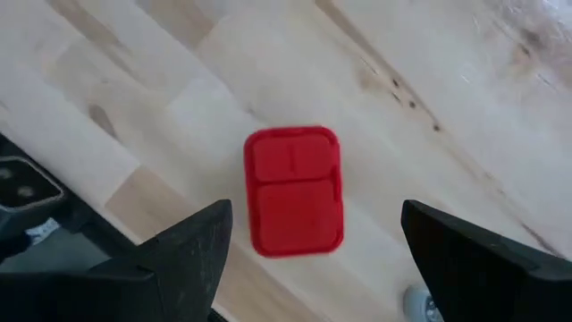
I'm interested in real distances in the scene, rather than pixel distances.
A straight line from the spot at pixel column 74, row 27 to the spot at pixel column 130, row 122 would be 8.0 cm long.
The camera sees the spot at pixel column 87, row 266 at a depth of 22.5 cm.
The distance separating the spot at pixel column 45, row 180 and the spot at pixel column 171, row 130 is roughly 9.4 cm.
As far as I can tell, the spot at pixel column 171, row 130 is 22.0 cm from the camera.
